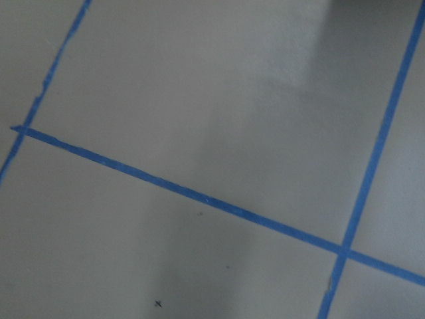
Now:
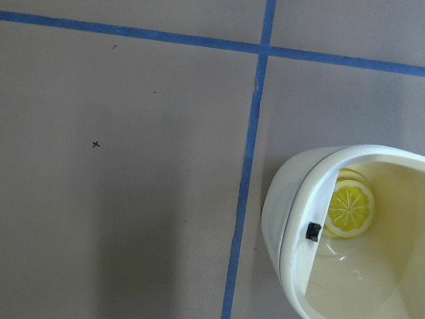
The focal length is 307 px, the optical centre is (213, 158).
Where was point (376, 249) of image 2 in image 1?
out of view
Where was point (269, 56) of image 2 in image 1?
[347, 259]
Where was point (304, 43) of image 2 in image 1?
[386, 255]
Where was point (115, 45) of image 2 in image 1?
[201, 213]
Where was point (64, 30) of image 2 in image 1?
[158, 188]
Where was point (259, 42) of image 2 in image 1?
[340, 243]
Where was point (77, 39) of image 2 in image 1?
[167, 199]
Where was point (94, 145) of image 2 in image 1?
[156, 304]
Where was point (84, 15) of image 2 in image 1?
[180, 179]
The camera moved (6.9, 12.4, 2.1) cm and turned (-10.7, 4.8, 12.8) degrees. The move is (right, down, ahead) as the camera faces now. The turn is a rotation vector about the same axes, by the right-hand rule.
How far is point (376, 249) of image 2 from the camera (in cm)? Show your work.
Same point in image 1: out of view, so can't triangulate
Depth by eye ~ 31.6 cm
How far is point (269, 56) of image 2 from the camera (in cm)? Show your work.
Same point in image 1: (347, 259)
Lens distortion: small
With the camera's turn undone = (347, 259) rotated by (10.7, -4.8, -12.8) degrees = (325, 170)
Parallax in y = 170 - 56 = 114 px
Pixels from centre = 170 - 158 = 12 px
Depth = (focal length * move down - pixels from centre * move ahead) / parallax = (307 * 12.4 - 12 * 2.1) / 114 = (3806.8 - 25.2) / 114 = 3781.6 / 114 = 33.2 cm
